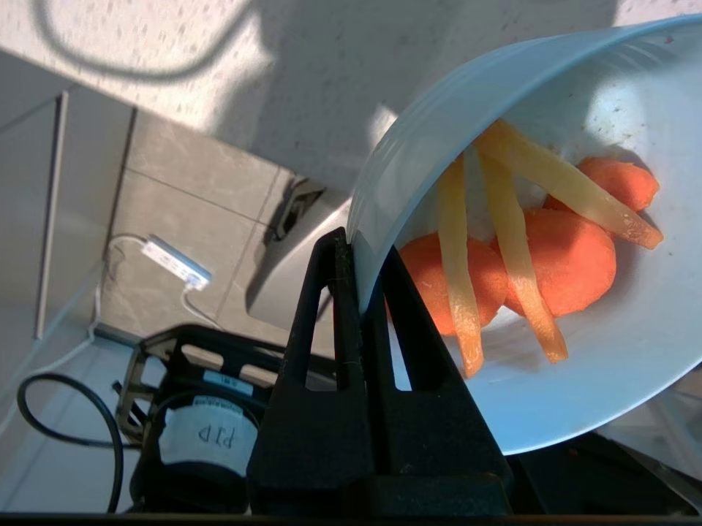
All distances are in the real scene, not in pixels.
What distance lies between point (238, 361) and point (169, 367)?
0.182ft

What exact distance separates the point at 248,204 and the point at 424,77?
1050 millimetres

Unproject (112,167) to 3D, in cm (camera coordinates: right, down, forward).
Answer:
(-56.2, -22.5, 108.4)

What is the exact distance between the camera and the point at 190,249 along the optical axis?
1.373 metres

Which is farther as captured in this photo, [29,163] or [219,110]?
[29,163]

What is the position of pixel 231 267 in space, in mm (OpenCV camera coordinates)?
(-359, 15, 1407)

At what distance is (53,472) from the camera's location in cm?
116.4

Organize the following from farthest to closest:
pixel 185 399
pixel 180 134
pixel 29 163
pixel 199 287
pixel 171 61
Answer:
pixel 199 287, pixel 180 134, pixel 29 163, pixel 185 399, pixel 171 61

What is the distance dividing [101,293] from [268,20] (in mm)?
1414

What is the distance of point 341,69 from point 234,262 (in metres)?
1.178

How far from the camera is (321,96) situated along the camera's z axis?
282 millimetres

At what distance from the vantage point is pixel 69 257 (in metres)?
1.013

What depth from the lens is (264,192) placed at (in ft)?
4.104

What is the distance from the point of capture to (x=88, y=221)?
1054mm

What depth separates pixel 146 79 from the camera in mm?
275

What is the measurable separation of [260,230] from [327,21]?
3.590ft

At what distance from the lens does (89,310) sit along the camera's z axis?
1352mm

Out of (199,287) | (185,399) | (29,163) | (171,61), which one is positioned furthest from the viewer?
(199,287)

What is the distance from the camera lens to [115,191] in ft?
3.917

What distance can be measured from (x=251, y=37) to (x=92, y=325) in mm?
1474

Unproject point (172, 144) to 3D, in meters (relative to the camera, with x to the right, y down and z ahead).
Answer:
(-0.453, -0.300, 1.176)

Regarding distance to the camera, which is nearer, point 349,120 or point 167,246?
point 349,120
